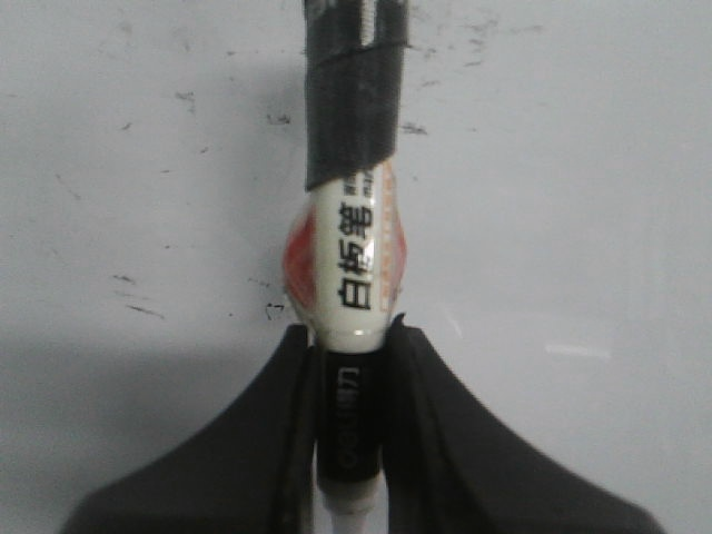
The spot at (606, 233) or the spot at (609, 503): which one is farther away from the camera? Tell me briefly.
the spot at (606, 233)

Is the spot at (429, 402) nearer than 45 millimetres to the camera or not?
No.

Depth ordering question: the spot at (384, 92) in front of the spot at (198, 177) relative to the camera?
Yes.

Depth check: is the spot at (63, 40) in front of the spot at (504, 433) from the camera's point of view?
No.

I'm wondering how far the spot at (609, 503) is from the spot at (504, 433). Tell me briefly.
19 millimetres or so.

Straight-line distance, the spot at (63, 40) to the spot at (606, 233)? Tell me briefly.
Just about 173 millimetres.

